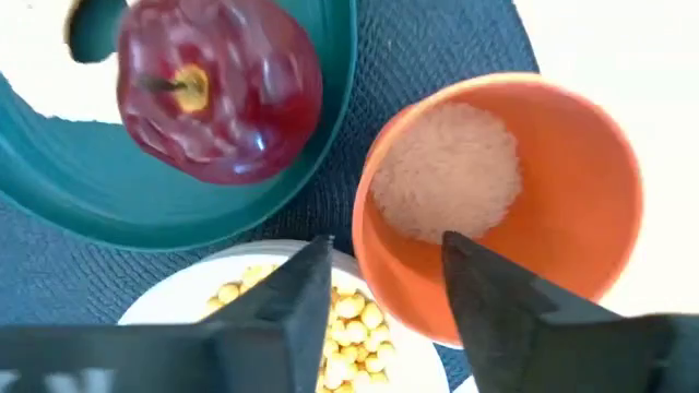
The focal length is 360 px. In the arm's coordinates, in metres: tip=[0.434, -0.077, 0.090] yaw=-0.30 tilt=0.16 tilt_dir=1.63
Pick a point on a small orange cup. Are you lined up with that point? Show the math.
Small orange cup: pixel (513, 187)
Where the gripper would land: (377, 204)
Error right in the image ≈ 0.063 m
Error up in the image ≈ 0.009 m
Image right, in the arm's axes = (cos(yaw), sin(yaw)) = (cos(-0.30), sin(-0.30)) = (0.955, -0.296)
Image up, in the arm's axes = (-sin(yaw), cos(yaw)) = (0.296, 0.955)
Move = error right · image right + error up · image up = 0.063 · (0.955, -0.296) + 0.009 · (0.296, 0.955) = (0.063, -0.010) m
Target = tip + move = (0.434, -0.077) + (0.063, -0.010) = (0.497, -0.087) m
Length of the move = √(0.063² + (-0.010)²) = 0.064 m
Lined up (within 0.02 m)? 0.064 ≥ 0.02, so no
